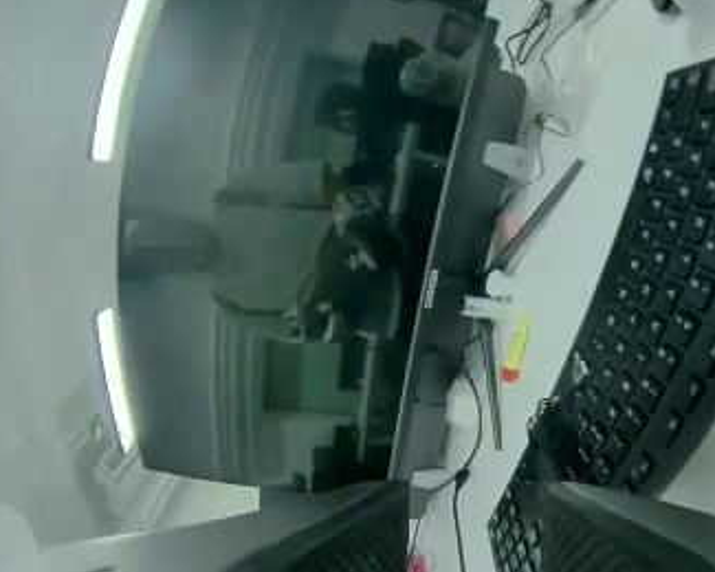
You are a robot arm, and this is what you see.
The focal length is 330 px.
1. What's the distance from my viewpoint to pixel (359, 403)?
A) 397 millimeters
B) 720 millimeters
A
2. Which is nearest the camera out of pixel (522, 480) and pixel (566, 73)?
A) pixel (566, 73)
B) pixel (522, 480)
B
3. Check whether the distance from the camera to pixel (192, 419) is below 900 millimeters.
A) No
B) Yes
B
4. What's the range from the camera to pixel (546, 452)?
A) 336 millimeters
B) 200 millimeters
B
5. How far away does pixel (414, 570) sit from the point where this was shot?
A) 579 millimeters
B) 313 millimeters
A
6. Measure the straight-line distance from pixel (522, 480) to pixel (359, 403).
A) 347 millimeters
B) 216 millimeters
B
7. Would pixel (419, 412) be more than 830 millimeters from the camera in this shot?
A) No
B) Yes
A
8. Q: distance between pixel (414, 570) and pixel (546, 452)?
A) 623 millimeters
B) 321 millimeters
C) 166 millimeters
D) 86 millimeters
A
